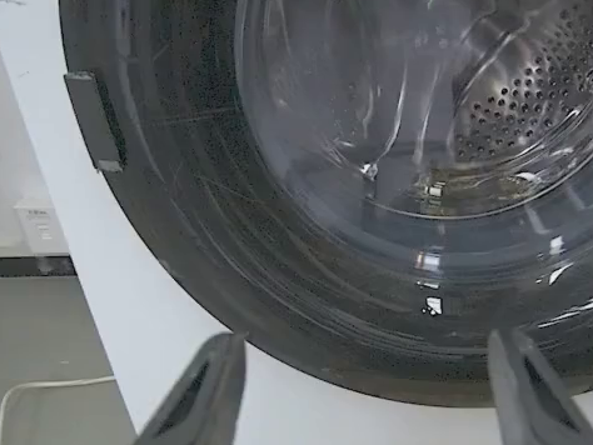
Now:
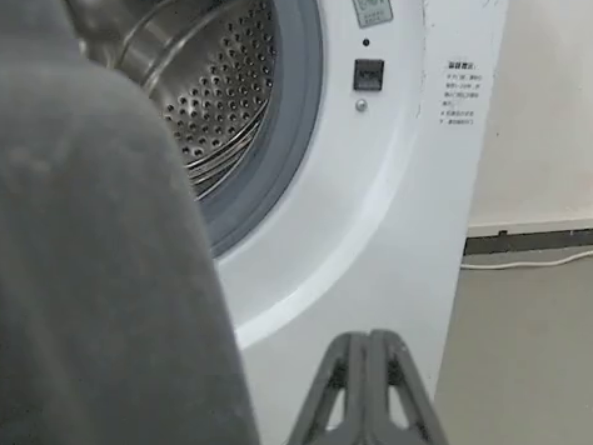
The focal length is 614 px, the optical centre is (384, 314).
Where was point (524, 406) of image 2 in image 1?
out of view
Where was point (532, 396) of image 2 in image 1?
out of view
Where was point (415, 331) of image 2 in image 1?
out of view
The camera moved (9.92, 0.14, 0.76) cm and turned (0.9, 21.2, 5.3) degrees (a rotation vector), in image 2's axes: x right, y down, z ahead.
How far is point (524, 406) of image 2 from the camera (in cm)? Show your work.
In image 1: out of view, so can't triangulate
Depth by eye ≈ 89.4 cm
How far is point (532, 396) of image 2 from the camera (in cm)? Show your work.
In image 1: out of view, so can't triangulate
Depth by eye ≈ 91.4 cm
